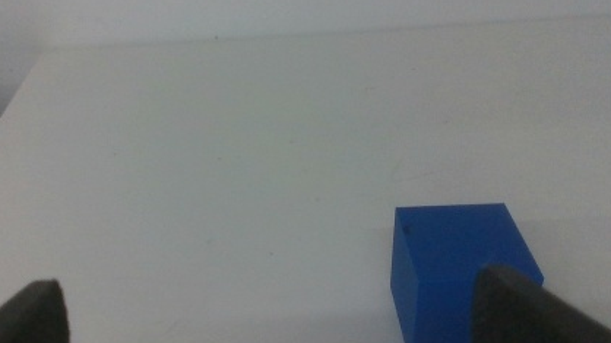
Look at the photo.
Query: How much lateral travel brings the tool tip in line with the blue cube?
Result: Right 8.5 centimetres.
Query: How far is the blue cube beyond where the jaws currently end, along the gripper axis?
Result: 15.8 centimetres.
